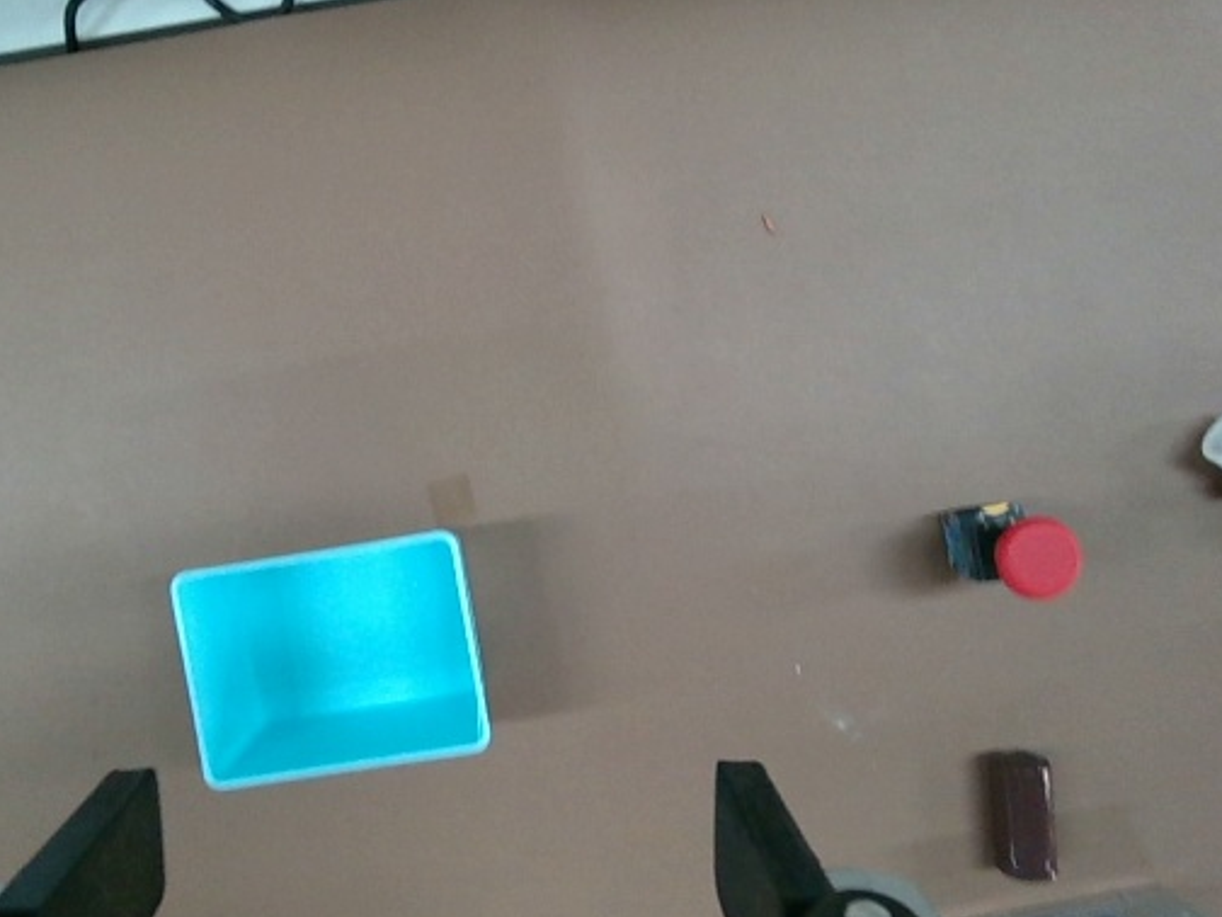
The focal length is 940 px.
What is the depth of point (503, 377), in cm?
52.3
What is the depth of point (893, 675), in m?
0.516
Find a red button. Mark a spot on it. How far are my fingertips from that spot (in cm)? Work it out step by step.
Where the fingertips would meet: at (443, 788), depth ~ 16.4 cm
Red button: at (1036, 554), depth ~ 43.8 cm
Forward = object depth - fingertip depth = 43.8 - 16.4 = 27.4 cm
Right of the fingertips ~ 26.1 cm
Down from the fingertips ~ -0.5 cm
Distance = sqrt(forward**2 + right**2 + down**2) = sqrt(27.4**2 + 26.1**2 + (-0.5)**2) = 37.8 cm
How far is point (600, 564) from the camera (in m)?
0.522
